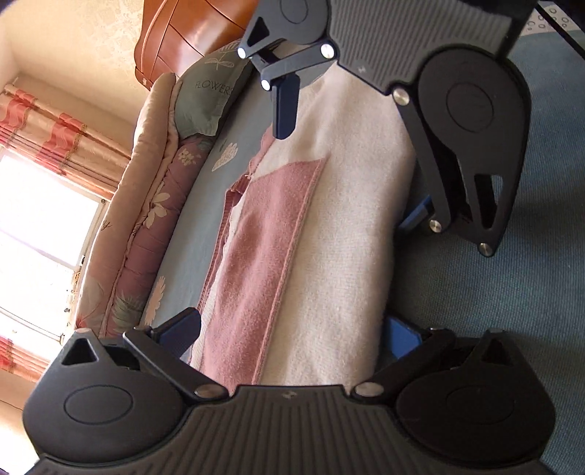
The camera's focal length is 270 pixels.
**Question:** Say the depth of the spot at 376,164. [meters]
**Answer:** Approx. 0.178 m

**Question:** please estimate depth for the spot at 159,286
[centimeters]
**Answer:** Approx. 63.4 cm

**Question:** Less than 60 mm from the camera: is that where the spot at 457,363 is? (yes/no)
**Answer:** No

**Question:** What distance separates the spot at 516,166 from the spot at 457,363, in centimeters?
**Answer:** Approx. 7.0 cm

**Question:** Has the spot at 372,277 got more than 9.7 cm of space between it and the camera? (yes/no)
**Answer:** Yes

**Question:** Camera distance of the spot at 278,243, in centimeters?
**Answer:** Approx. 22.2 cm

